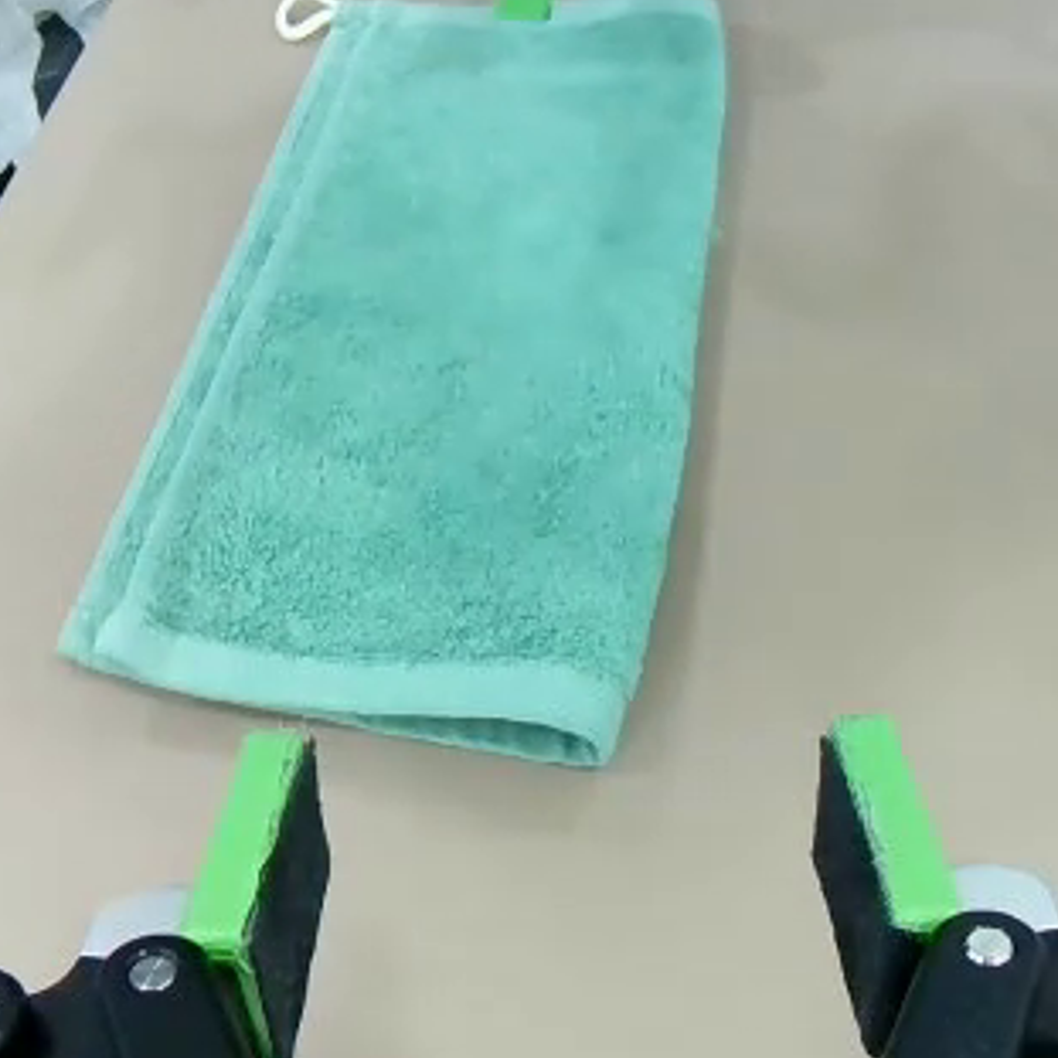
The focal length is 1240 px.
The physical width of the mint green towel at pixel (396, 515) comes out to 7.1 inches.
